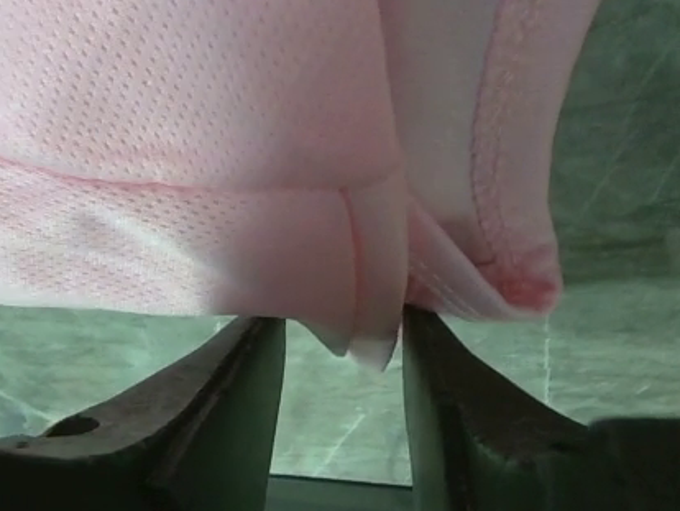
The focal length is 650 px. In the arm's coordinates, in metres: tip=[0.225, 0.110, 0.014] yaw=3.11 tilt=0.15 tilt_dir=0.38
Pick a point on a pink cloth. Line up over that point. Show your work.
Pink cloth: at (174, 74)
Where the gripper would land: (341, 308)
Error right in the image ≈ -0.015 m
Error up in the image ≈ 0.078 m
Image right, in the arm's axes = (cos(yaw), sin(yaw)) = (cos(3.11), sin(3.11)) = (-1.000, 0.032)
Image up, in the arm's axes = (-sin(yaw), cos(yaw)) = (-0.032, -1.000)
Move = error right * image right + error up * image up = -0.015 * (-1.000, 0.032) + 0.078 * (-0.032, -1.000) = (0.013, -0.078) m
Goal = tip + move = (0.225, 0.110) + (0.013, -0.078) = (0.238, 0.032) m
Length of the move = sqrt(0.013^2 + (-0.078)^2) = 0.079 m
Lined up already (within 0.02 m)? 0.079 >= 0.02, so no
